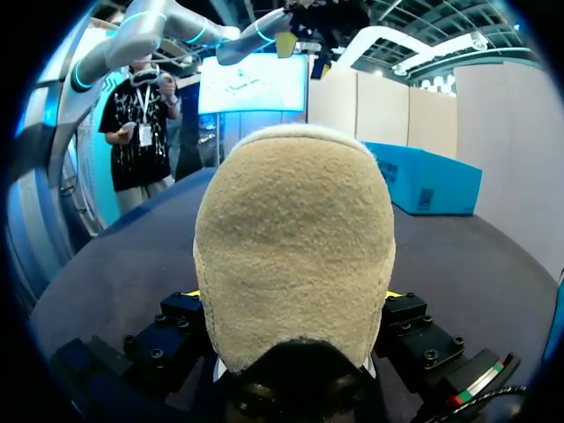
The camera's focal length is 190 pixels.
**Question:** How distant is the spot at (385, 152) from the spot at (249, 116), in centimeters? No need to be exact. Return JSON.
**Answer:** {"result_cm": 190}

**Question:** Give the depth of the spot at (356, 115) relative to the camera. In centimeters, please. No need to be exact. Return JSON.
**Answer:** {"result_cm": 190}

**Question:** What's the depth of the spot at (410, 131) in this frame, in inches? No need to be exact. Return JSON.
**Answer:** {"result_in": 78}

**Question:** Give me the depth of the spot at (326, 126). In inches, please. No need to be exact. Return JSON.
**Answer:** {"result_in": 71}

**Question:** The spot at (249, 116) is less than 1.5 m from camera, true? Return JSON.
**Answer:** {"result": false}

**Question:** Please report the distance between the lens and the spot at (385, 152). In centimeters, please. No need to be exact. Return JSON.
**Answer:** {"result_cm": 43}

